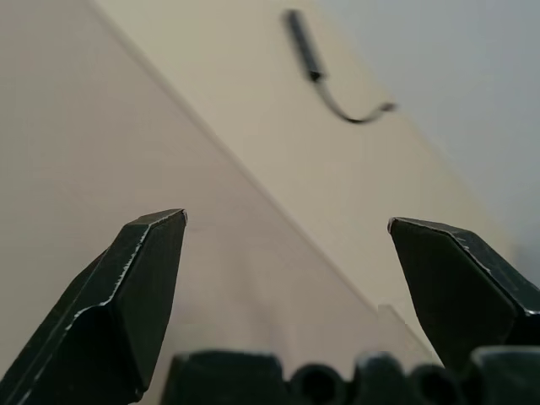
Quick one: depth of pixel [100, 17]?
About 10.7 in.
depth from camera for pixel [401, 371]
About 2.2 in.
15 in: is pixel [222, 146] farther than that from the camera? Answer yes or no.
No.
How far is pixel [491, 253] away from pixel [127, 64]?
About 11.1 in.
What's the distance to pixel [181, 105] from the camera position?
About 11.2 in.
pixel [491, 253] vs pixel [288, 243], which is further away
Pixel [288, 243].
